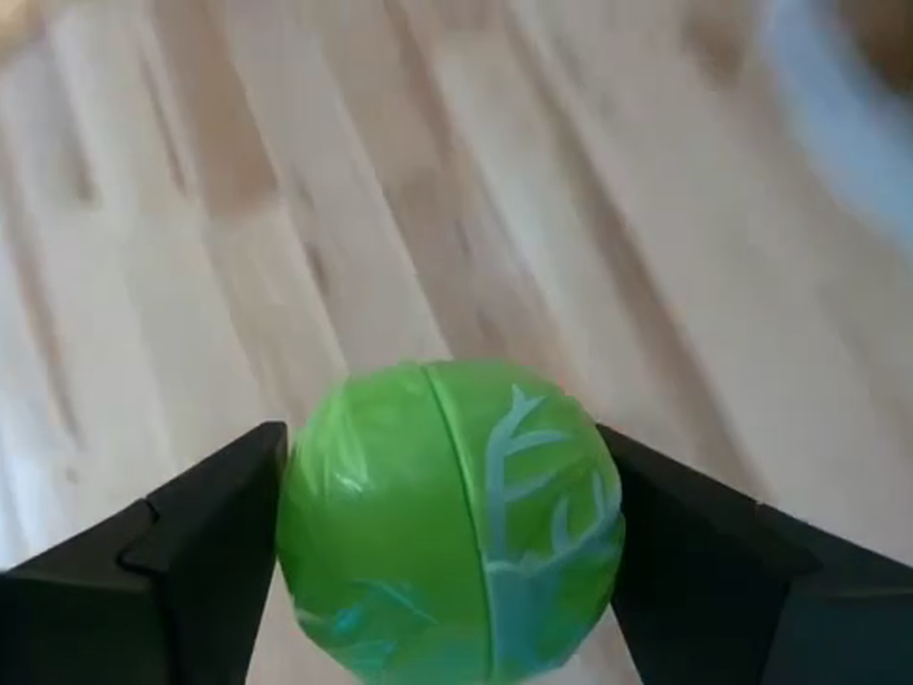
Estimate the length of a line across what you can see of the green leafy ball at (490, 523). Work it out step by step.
Actual size ≈ 4.5 cm
Endpoints: (278, 523), (622, 523)
Apparent size = 622 - 278 = 344 px
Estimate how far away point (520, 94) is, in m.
0.266
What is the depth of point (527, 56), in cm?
26.8
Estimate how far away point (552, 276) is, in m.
0.249
